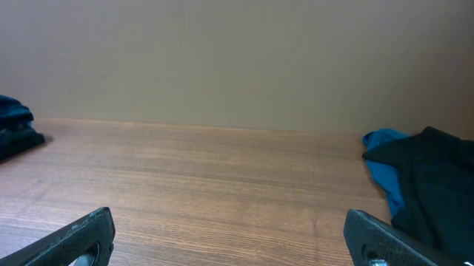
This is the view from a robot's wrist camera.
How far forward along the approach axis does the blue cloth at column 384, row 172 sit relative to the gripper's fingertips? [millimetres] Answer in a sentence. Along the tool axis, the blue cloth at column 384, row 172 sits beyond the tool tip by 289 mm.
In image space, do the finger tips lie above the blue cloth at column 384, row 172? No.
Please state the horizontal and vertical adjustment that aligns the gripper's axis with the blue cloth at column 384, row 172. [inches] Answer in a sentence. To center the blue cloth at column 384, row 172 on the tool axis, the gripper moves 10.5 in right and 6.8 in down.
